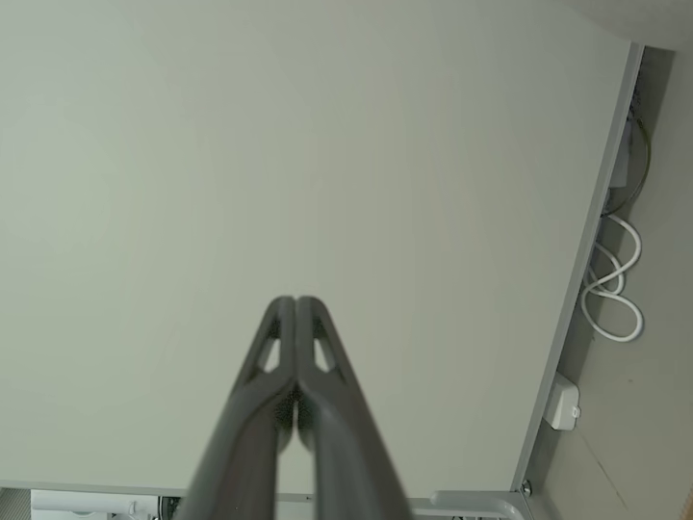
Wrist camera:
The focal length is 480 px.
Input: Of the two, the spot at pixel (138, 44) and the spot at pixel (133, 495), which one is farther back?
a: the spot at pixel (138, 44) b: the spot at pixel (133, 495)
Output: b: the spot at pixel (133, 495)
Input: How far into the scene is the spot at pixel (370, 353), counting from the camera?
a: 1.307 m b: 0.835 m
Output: b: 0.835 m
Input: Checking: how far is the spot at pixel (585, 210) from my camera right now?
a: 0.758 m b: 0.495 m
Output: a: 0.758 m
